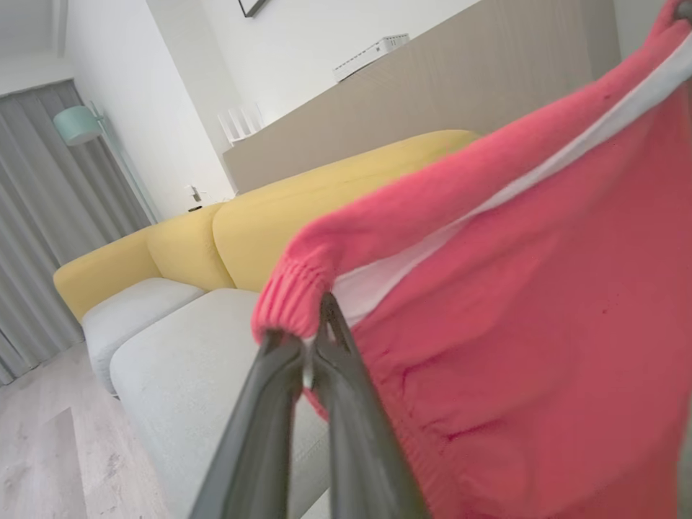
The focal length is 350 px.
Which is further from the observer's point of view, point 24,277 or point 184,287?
point 24,277

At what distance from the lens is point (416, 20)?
3.616 feet

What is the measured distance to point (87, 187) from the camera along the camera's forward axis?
2.886m

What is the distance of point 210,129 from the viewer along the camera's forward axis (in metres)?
1.717

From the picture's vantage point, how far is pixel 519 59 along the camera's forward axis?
76.3 centimetres

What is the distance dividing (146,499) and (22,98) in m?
3.295

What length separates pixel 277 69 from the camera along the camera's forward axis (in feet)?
5.169

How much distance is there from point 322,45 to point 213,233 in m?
0.860

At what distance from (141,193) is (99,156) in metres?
0.539

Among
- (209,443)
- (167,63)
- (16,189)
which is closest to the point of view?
(209,443)

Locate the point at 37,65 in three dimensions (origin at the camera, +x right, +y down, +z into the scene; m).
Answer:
(-2.483, -1.580, 2.567)

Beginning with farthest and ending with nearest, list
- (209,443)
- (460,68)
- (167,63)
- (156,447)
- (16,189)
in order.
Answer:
(16,189), (167,63), (460,68), (156,447), (209,443)

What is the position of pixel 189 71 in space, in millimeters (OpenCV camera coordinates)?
(-750, -914, 1652)

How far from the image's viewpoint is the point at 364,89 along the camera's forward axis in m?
1.041

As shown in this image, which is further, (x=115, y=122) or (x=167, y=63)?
(x=115, y=122)

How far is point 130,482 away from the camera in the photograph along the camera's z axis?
1038 mm

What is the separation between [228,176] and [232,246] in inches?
22.30

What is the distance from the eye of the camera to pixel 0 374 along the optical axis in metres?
2.425

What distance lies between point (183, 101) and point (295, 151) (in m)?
0.793

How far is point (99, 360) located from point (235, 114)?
1309mm

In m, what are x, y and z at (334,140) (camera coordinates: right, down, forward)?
(-0.041, -0.401, 1.202)

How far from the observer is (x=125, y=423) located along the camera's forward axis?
1.371m

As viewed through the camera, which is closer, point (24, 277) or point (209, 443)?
point (209, 443)
